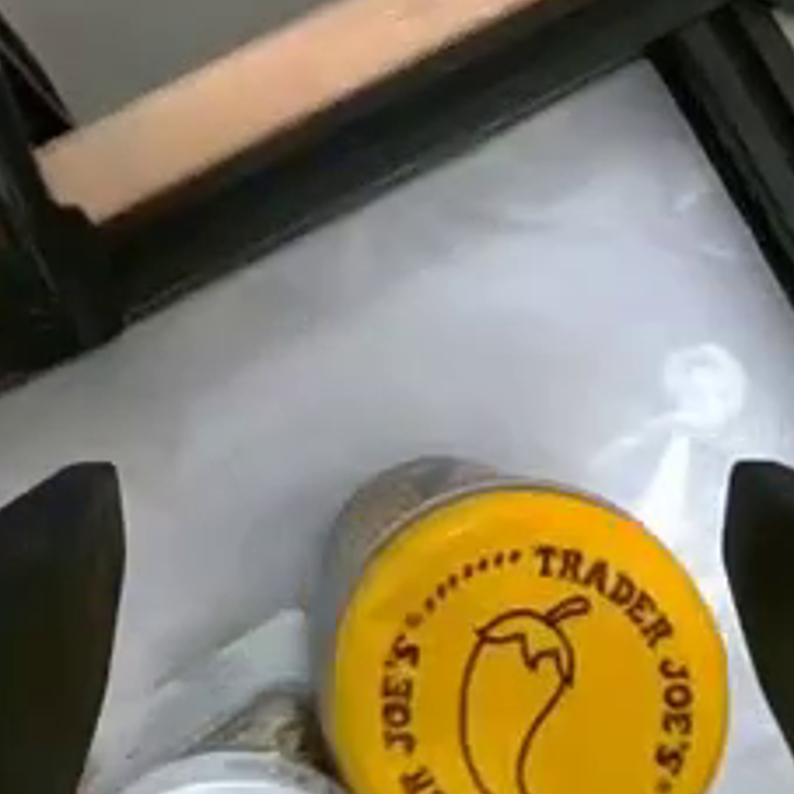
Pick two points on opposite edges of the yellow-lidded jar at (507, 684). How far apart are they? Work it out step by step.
True size ≈ 4.7 cm
Endpoints: (320, 655), (725, 718)
Size in the image = √((725 − 320)² + (718 − 655)²) = 410 px
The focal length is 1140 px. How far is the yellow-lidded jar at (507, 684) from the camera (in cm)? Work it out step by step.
Distance from the camera = focal length × true size / size in the image = 1140 × 4.7 / 410 = 13.1 cm
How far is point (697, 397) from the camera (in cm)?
24.1
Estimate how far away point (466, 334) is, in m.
0.242
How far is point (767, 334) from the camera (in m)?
0.242
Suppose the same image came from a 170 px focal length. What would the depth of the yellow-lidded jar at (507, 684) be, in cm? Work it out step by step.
Distance from the camera = focal length × true size / size in the image = 170 × 4.7 / 410 = 1.9 cm
